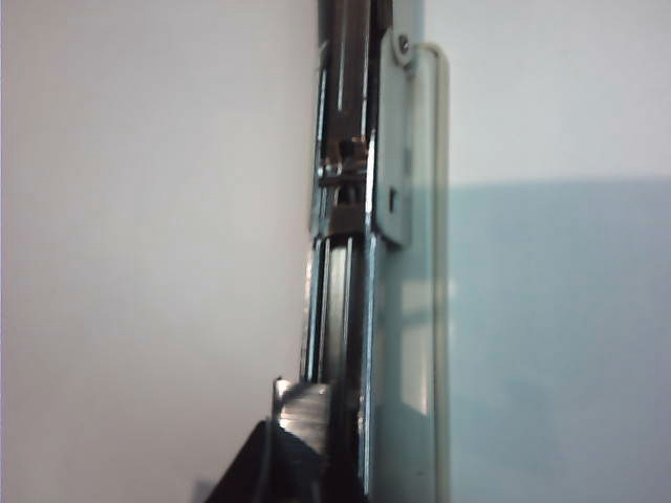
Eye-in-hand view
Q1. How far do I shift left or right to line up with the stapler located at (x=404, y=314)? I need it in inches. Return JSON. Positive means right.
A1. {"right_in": 1.0}

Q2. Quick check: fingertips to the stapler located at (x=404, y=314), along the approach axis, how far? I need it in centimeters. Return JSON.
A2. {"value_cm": 3.9}

